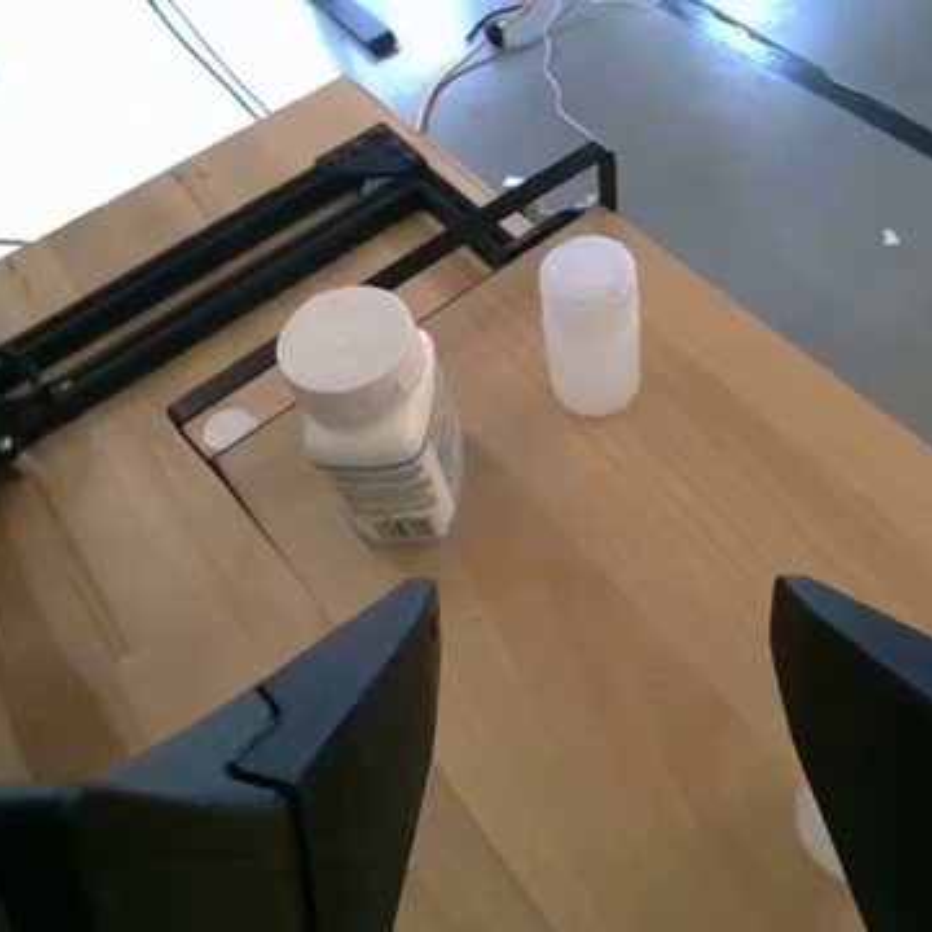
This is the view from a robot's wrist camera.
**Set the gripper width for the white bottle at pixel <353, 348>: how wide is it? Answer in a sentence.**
To grasp the white bottle at pixel <353, 348>, the gripper must open about 4.5 cm.

